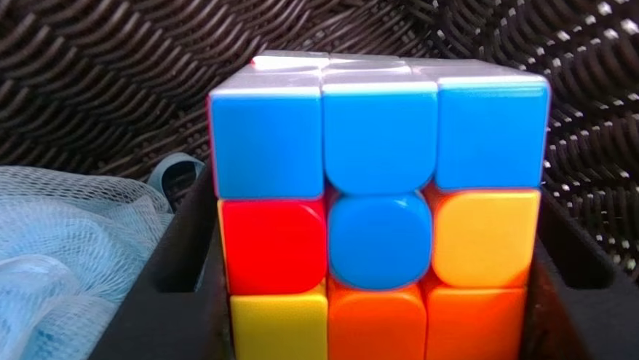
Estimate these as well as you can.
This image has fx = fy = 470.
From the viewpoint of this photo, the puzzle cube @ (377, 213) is 8.7 cm away.
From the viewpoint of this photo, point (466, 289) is 9.4 cm away.
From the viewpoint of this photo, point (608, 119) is 13.3 cm away.
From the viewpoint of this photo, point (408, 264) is 9.0 cm away.
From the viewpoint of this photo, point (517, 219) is 8.8 cm away.
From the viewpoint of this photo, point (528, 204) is 8.7 cm away.
